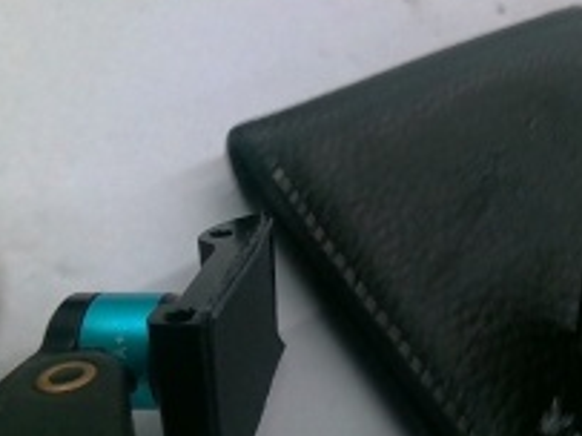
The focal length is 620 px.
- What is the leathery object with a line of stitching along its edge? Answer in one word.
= Wallet
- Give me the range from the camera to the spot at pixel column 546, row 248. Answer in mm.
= 108
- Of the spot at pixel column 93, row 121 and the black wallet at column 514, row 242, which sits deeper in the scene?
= spot at pixel column 93, row 121
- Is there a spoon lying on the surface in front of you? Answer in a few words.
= No, there isn't.
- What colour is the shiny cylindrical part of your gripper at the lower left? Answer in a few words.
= Teal blue
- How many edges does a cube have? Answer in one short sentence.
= A cube has twelve edges.
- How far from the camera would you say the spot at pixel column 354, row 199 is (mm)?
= 106
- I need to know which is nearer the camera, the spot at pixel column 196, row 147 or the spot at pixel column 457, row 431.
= spot at pixel column 457, row 431
